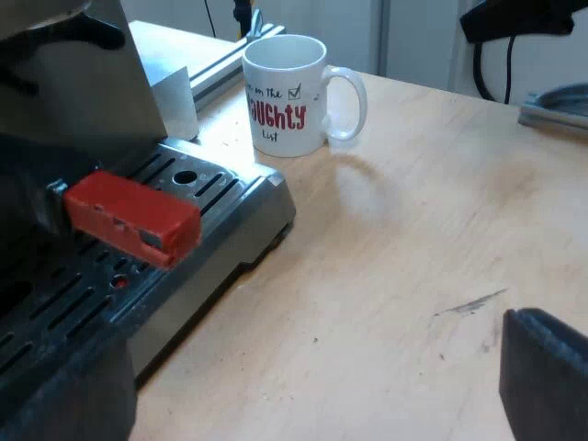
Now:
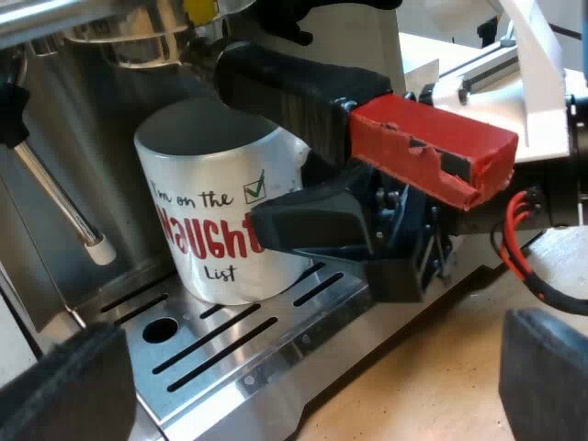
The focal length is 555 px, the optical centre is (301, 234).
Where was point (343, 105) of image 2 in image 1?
[55, 189]
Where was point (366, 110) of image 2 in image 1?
[77, 191]
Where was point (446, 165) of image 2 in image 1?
[143, 239]
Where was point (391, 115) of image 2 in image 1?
[98, 196]
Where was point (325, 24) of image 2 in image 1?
[57, 56]
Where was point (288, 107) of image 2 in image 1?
[7, 188]
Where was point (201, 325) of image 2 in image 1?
out of view
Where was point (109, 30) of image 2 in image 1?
out of view
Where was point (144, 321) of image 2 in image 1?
out of view
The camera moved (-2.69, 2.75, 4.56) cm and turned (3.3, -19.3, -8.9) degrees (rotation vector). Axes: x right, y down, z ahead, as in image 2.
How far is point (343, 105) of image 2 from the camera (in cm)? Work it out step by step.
In image 1: (55, 189)
Lens distortion: small
With the camera's turn undone = (55, 189) rotated by (-3.3, 19.3, 8.9) degrees = (263, 203)
Parallax in y = 203 - 105 = 98 px
Pixels from centre = 203 - 234 = -31 px
Depth = (focal length · move down - pixels from centre · move ahead) / parallax = (555 · 2.75 - (-31) · 4.56) / 98 = (1526.25 - (-141.36)) / 98 = 1667.61 / 98 = 17.0 cm
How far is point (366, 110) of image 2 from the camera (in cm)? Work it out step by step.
In image 1: (77, 191)
Lens distortion: small
With the camera's turn undone = (77, 191) rotated by (-3.3, 19.3, 8.9) degrees = (281, 207)
Parallax in y = 207 - 110 = 97 px
Pixels from centre = 207 - 234 = -27 px
Depth = (focal length · move down - pixels from centre · move ahead) / parallax = (555 · 2.75 - (-27) · 4.56) / 97 = (1526.25 - (-123.12)) / 97 = 1649.37 / 97 = 17.0 cm
